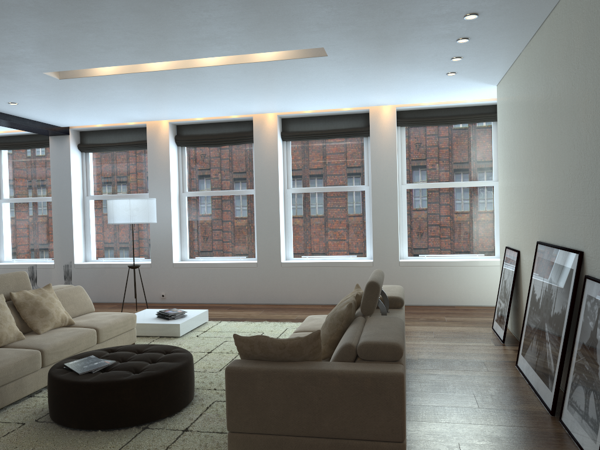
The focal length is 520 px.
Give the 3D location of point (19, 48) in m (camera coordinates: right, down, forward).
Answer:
(-2.53, -1.59, 4.69)

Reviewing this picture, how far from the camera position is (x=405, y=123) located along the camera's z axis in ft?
26.3

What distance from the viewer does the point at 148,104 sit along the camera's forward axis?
716 centimetres

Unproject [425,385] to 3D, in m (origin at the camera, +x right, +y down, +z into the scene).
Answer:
(1.03, 1.32, 4.27)

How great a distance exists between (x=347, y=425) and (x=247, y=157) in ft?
20.9

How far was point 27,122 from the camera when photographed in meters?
7.94

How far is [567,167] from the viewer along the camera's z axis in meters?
3.83

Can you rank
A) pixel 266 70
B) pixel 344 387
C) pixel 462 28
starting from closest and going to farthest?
pixel 344 387, pixel 462 28, pixel 266 70

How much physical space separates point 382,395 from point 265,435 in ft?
2.30

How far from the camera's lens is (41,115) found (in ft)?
25.2

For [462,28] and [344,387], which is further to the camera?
[462,28]

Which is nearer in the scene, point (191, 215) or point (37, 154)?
point (191, 215)

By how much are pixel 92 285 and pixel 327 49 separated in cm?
613

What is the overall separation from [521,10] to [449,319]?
157 inches

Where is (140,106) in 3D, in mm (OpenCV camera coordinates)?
(-2230, -1657, 7256)

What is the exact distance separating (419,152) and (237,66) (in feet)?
12.3

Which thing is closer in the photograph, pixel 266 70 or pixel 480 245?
pixel 266 70

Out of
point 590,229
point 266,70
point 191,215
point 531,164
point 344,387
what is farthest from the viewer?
point 191,215

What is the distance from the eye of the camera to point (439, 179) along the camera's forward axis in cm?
809

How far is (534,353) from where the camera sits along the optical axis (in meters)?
4.23

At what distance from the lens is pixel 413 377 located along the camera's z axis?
14.8ft

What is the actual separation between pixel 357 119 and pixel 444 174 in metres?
1.61

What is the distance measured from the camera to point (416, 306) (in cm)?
778
